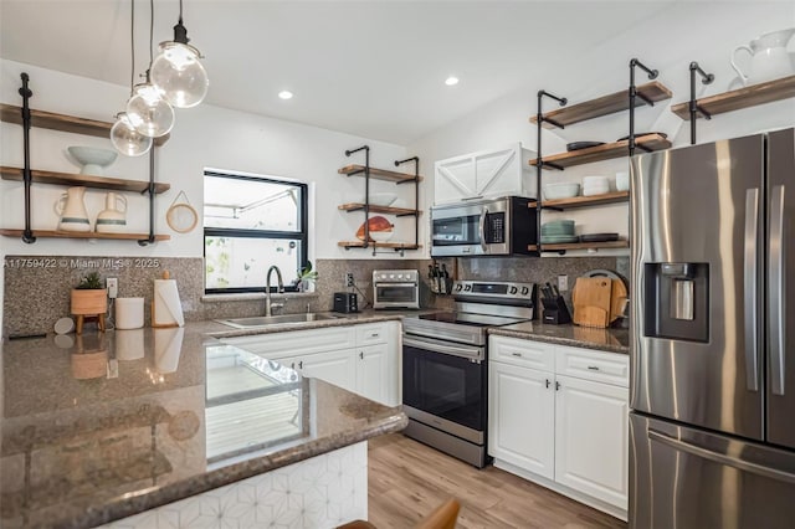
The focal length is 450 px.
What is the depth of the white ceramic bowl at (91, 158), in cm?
264.3
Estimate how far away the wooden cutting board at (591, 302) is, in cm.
290.0
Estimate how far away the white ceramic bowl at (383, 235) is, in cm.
401.6
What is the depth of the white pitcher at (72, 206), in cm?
259.6
